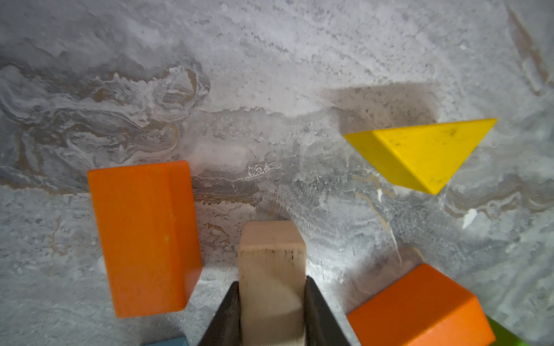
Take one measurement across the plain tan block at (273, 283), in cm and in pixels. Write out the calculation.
Real size ≈ 2.7 cm
Endpoints: (239, 283), (305, 283)
Size in the image = 305 − 239 = 66 px
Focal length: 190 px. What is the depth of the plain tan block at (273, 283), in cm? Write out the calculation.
Depth = focal length × real size ÷ size in the image = 190 × 2.7 ÷ 66 = 7.8 cm
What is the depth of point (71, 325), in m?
0.105
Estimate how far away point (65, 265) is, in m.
0.101
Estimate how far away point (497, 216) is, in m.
0.120
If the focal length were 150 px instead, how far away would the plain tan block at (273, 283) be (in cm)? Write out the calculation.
Depth = focal length × real size ÷ size in the image = 150 × 2.7 ÷ 66 = 6.1 cm
